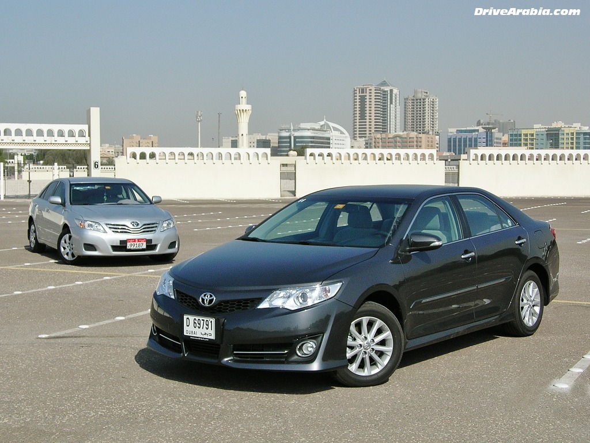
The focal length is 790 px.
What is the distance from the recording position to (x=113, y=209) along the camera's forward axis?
1293 cm

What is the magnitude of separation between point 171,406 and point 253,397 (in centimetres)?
57

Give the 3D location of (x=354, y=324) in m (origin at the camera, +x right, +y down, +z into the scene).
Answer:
(0.42, 0.73, 5.59)

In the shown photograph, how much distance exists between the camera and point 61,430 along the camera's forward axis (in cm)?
470

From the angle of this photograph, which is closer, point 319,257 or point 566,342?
point 319,257

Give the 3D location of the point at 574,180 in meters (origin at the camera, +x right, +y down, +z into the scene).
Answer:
(17.88, -2.60, 50.59)

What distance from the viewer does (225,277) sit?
569 centimetres

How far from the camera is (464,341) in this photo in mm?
7258

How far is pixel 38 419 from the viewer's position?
4.89 metres

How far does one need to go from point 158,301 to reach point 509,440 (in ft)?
9.01

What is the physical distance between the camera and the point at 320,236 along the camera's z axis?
668 cm

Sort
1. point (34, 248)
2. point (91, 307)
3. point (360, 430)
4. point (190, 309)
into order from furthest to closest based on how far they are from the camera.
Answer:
point (34, 248)
point (91, 307)
point (190, 309)
point (360, 430)

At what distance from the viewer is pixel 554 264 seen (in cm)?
799

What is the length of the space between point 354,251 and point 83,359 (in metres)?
2.41

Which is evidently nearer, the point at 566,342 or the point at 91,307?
the point at 566,342

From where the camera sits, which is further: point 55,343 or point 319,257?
point 55,343

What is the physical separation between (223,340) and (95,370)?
1.30 m

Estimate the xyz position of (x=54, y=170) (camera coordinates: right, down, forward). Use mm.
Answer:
(-13287, -2817, 43625)

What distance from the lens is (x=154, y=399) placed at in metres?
5.34

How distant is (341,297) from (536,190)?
155ft

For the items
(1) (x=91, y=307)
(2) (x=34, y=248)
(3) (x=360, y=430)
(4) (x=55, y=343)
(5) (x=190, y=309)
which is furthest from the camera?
(2) (x=34, y=248)

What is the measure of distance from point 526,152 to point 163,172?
22.8 meters

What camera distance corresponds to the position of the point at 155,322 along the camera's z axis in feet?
19.6
